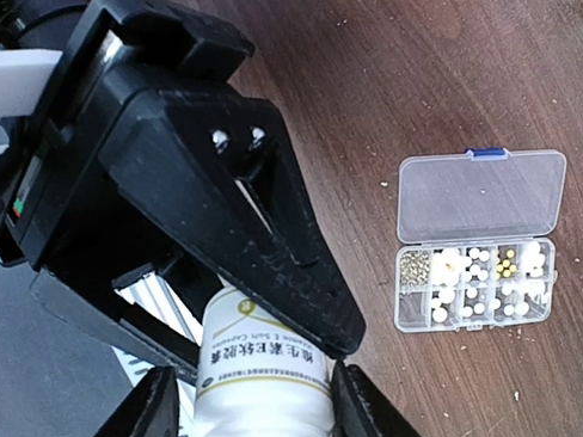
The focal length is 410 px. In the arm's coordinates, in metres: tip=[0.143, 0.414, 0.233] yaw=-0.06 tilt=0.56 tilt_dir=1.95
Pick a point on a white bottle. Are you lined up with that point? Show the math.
White bottle: at (263, 395)
Going straight down, the gripper lands at: (253, 385)
Offset right in the picture ≈ 0.007 m
Offset up in the picture ≈ 0.006 m (measured parallel to the ground, though from here the point appears below the landing spot)
Picture right, in the arm's axes = (cos(yaw), sin(yaw)) = (cos(-0.06), sin(-0.06)) = (0.998, -0.060)
Picture up, in the arm's axes = (-sin(yaw), cos(yaw)) = (0.060, 0.998)
Move = offset right × picture right + offset up × picture up = 0.007 × (0.998, -0.060) + 0.006 × (0.060, 0.998) = (0.007, 0.006) m
New position = tip + move = (0.143, 0.414) + (0.007, 0.006) = (0.150, 0.420) m
Distance to move = √(0.007² + 0.006²) = 0.009 m
Lined up (within 0.02 m)? 0.009 < 0.02, so yes
